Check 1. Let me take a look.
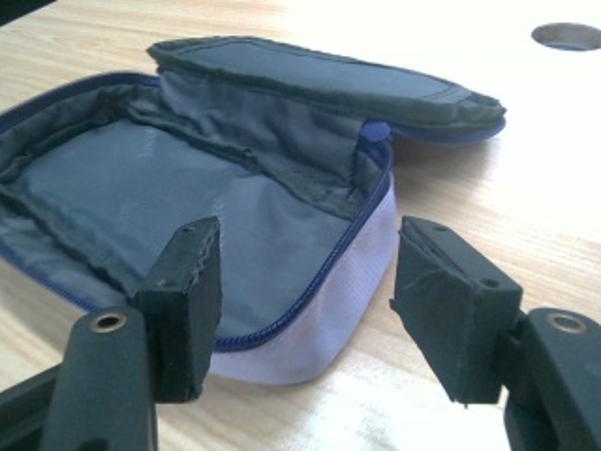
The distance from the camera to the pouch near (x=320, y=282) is 125 millimetres.
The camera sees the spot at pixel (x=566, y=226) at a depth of 189 millimetres.
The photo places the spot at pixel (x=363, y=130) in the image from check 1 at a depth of 185 millimetres.
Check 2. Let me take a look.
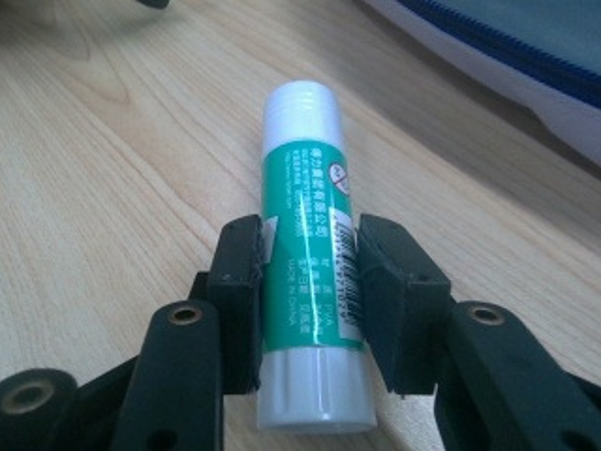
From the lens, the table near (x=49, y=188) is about 140 millimetres away.
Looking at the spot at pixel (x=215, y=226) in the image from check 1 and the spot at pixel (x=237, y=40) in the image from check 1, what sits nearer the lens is the spot at pixel (x=215, y=226) in the image from check 1.
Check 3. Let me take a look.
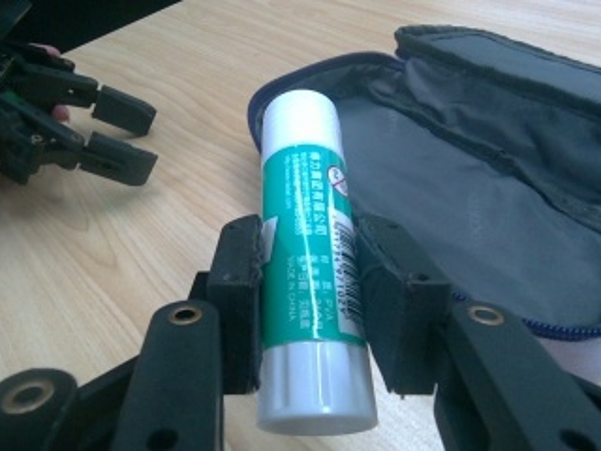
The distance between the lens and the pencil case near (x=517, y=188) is 225 millimetres.
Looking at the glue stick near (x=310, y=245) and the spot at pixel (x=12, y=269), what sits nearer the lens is the glue stick near (x=310, y=245).
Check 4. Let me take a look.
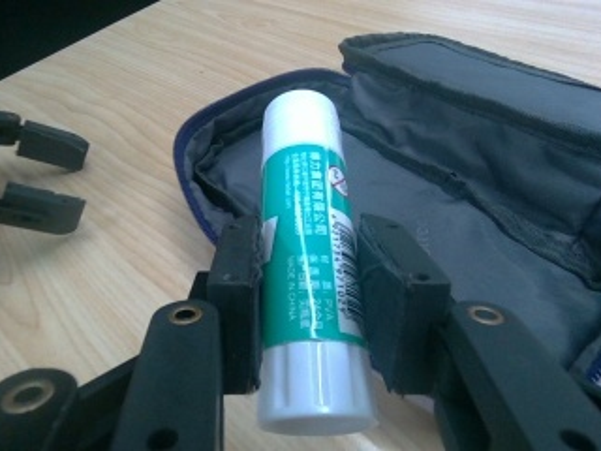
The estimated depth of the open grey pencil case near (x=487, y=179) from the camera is 214 millimetres.
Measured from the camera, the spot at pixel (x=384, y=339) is 79 millimetres away.
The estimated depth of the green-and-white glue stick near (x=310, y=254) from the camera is 90 millimetres.
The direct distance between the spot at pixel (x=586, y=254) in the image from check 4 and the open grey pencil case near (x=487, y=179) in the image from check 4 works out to 55 millimetres.
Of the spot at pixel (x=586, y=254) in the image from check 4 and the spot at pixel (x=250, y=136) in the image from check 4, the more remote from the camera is the spot at pixel (x=250, y=136) in the image from check 4.
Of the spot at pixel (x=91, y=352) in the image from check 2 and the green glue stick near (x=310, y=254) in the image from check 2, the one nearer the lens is the green glue stick near (x=310, y=254) in the image from check 2.
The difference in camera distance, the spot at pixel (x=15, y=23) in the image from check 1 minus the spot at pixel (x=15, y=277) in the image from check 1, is 261 millimetres.
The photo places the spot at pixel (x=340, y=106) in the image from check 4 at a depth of 270 millimetres.
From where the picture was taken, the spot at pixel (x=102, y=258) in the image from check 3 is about 225 millimetres away.
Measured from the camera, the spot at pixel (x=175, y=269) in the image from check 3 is 216 millimetres away.
